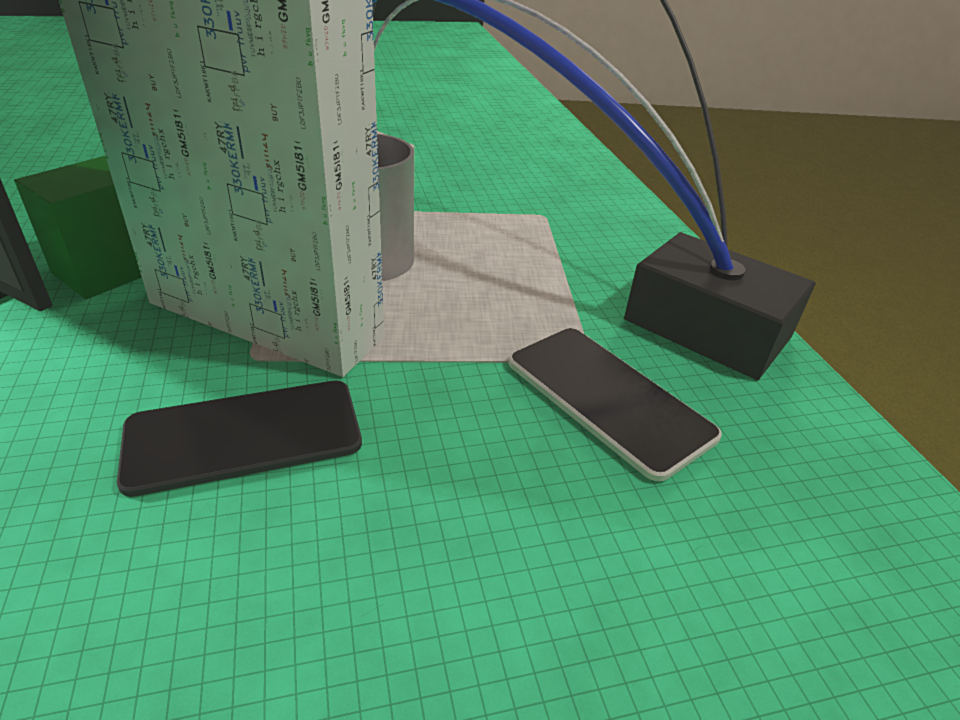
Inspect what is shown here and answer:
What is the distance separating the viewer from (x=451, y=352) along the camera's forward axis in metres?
0.527

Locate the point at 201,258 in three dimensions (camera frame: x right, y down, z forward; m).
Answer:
(-0.208, -0.076, 0.491)

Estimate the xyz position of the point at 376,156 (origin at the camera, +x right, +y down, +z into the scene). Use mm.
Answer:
(-69, -136, 440)

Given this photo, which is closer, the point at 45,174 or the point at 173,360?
the point at 173,360

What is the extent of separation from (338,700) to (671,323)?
38.1 centimetres

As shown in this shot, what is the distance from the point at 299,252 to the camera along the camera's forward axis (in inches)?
17.38

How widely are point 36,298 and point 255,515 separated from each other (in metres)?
0.177

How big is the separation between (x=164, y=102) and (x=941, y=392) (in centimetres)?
215.3

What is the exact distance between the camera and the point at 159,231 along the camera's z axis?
495 millimetres

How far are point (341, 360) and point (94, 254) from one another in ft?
0.794

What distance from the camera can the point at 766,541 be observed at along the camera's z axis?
40.2 cm

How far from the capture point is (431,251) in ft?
2.141

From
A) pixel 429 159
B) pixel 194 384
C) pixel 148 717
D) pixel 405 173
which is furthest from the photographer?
pixel 429 159

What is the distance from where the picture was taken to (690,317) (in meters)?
0.536

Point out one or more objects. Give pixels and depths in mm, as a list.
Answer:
- phone (616, 403): 479 mm

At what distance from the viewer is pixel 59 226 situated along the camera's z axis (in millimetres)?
513

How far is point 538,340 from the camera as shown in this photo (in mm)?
547

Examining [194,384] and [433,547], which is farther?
[194,384]
